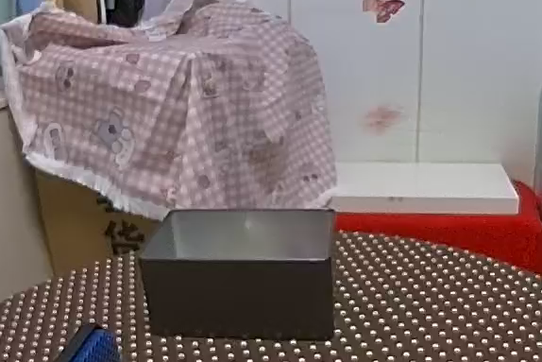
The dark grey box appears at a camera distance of 41.2 cm.
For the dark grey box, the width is 14.2 cm.
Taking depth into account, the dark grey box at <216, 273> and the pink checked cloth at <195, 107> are 69.5 cm apart.
